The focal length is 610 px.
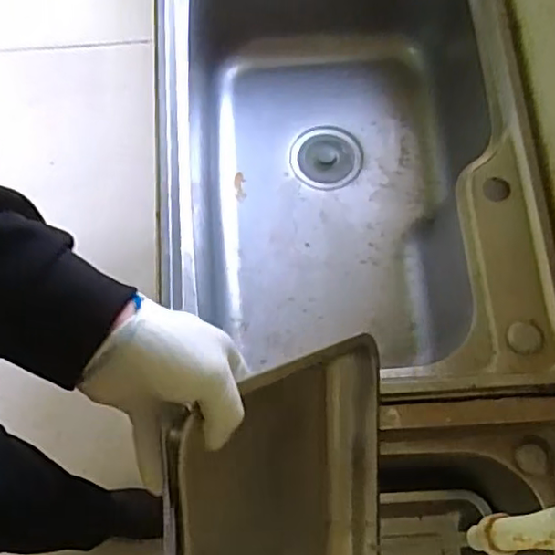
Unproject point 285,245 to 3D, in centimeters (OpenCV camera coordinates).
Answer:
(1.1, -4.3, 91.4)

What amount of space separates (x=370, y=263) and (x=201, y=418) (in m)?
0.558

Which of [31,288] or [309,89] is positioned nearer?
[31,288]

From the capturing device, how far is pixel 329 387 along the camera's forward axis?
0.599 meters

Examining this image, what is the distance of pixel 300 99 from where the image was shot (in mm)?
1011

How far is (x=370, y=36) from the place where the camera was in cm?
100.6

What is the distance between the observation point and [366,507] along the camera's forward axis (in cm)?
61.5

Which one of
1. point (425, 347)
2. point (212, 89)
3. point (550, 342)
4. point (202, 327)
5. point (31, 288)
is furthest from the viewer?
point (212, 89)

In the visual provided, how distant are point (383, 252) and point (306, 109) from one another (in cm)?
27.0

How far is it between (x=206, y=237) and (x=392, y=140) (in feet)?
1.094

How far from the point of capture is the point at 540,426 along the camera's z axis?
63.2 cm

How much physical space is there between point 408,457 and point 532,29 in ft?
1.768

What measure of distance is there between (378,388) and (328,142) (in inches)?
19.34

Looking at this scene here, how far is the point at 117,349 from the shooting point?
0.345 metres

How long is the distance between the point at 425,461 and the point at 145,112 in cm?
142.6

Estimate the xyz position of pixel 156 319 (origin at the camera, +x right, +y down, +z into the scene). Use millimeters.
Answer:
(-72, 26, 361)

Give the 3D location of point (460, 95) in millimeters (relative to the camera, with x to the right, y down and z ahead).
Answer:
(286, -276, 1004)

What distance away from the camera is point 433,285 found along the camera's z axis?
2.705 feet

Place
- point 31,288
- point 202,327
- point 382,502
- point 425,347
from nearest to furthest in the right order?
point 31,288 → point 202,327 → point 382,502 → point 425,347

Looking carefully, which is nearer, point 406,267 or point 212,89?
point 406,267

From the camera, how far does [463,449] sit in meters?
0.643

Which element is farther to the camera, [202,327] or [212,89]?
[212,89]

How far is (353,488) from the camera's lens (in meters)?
0.620
